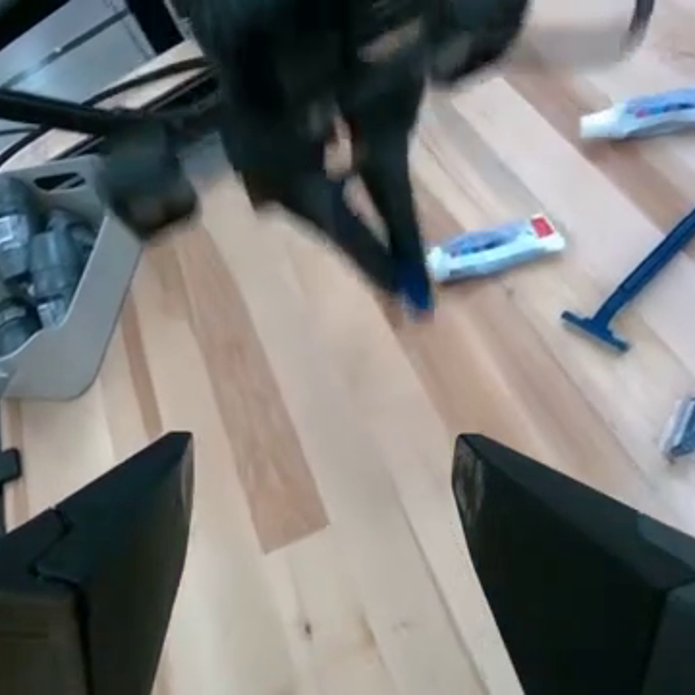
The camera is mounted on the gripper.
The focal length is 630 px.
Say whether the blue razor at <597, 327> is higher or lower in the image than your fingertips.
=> higher
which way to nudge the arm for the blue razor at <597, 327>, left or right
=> right
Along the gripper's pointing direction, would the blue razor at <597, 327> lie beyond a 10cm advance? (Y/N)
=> Y
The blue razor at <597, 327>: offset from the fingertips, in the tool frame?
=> 18.4cm to the right, 6.0cm down, 25.3cm forward
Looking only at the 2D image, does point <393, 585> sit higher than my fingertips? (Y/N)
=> N
